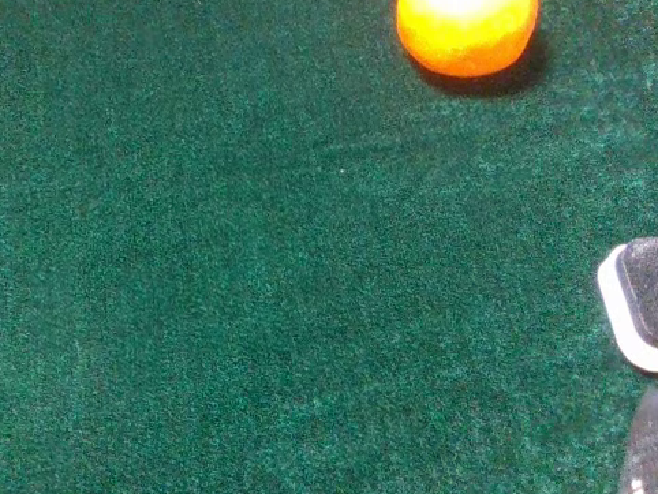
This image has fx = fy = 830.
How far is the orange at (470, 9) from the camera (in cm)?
43.8
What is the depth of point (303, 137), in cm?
46.8
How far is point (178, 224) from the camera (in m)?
0.439
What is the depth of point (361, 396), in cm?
38.5
